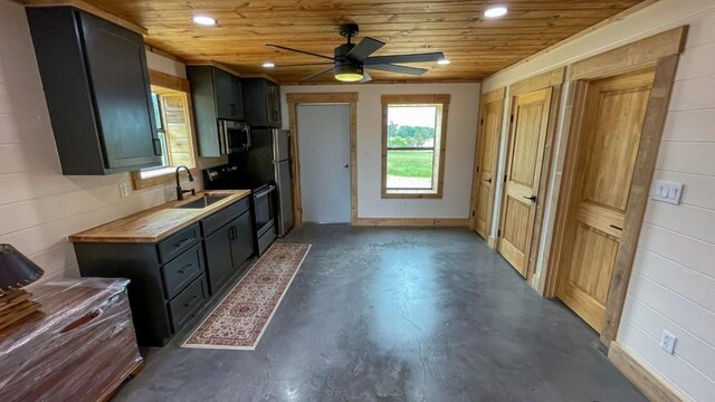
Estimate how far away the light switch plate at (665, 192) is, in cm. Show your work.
Opposite edges: (652, 188), (682, 195)
Actual span ~ 17.5 cm
Span in pixels = sqrt((682 - 652)**2 + (195 - 188)**2) = 31 px
Focal length ~ 300 px
Depth = focal length * actual span / span in pixels = 300 * 17.5 / 31 = 169.4 cm
